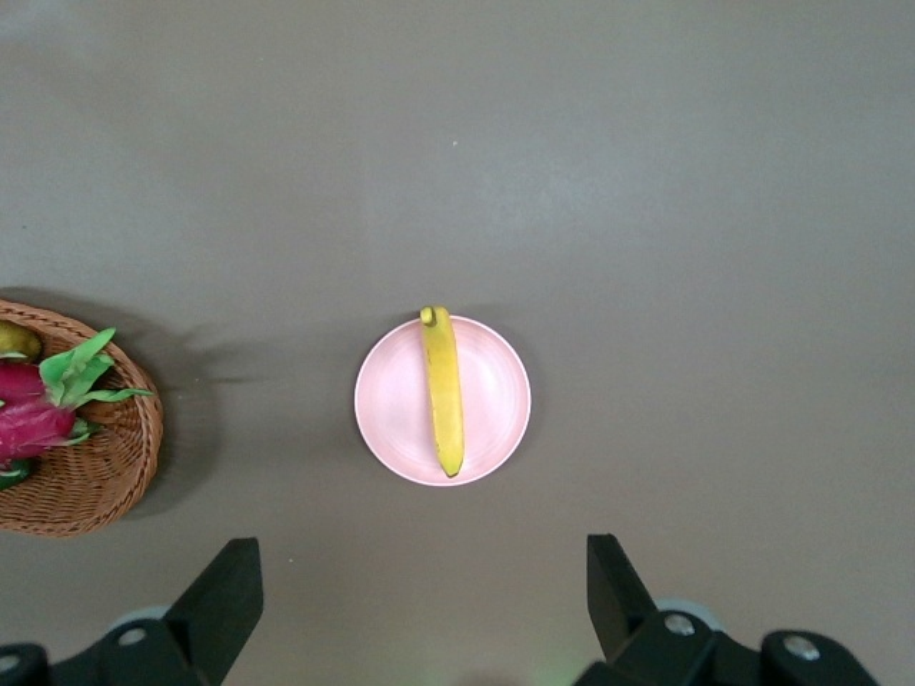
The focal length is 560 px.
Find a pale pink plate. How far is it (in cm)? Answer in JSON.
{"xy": [493, 415], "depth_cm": 63.9}
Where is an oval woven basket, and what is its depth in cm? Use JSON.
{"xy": [102, 488], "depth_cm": 62.6}
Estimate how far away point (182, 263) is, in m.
0.619
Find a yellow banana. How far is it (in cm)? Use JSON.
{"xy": [445, 389], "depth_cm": 60.1}
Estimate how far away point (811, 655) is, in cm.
9.1
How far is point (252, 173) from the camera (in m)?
0.607
